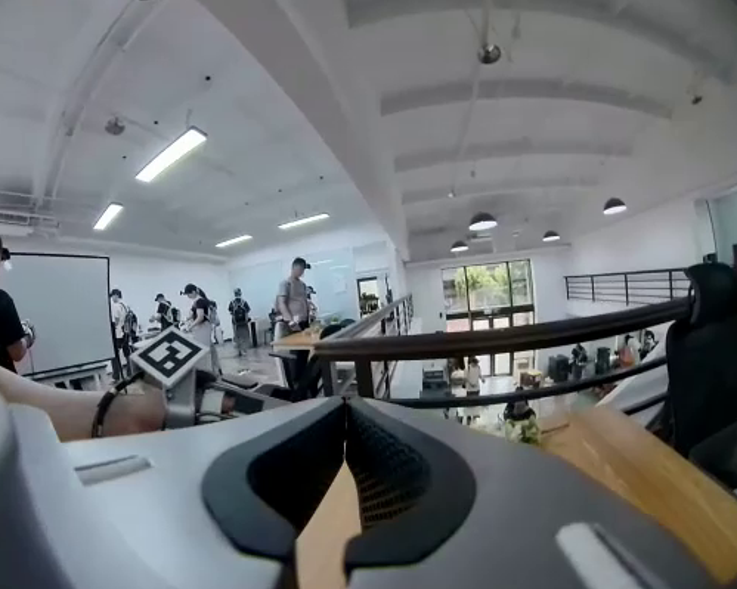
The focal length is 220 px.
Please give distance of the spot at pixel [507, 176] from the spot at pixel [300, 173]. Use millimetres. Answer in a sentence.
The vector from the spot at pixel [507, 176] to the spot at pixel [300, 173] has a length of 5021 mm.
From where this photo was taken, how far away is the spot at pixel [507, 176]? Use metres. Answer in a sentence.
From the lens, the spot at pixel [507, 176] is about 4.840 m away.
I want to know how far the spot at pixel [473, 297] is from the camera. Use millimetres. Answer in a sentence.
The spot at pixel [473, 297] is at a depth of 7805 mm.
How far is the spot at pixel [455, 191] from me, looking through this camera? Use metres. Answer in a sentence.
The depth of the spot at pixel [455, 191] is 5.564 m.
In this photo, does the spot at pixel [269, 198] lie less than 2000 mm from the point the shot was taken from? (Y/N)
N.
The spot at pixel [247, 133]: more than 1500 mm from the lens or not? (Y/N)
Y.
